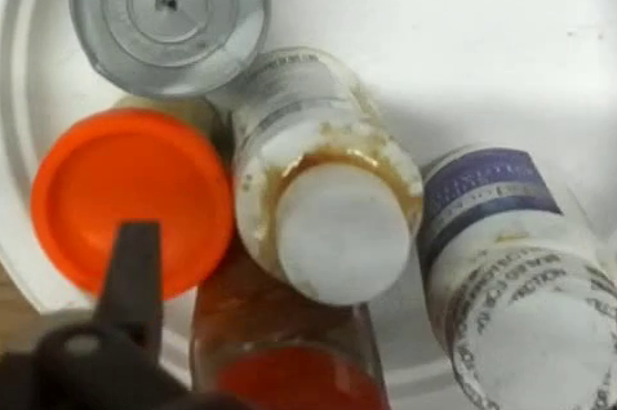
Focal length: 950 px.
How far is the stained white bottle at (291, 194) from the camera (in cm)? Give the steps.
Real size: about 3.8 cm
Opposite edges: (237, 232), (385, 130)
Apparent size = sqrt((385 - 237)^2 + (232 - 130)^2) = 180 px
Depth = focal length * real size / apparent size = 950 * 3.8 / 180 = 20.1 cm
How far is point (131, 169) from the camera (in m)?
0.232
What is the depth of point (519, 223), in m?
0.221
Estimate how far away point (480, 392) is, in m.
0.211
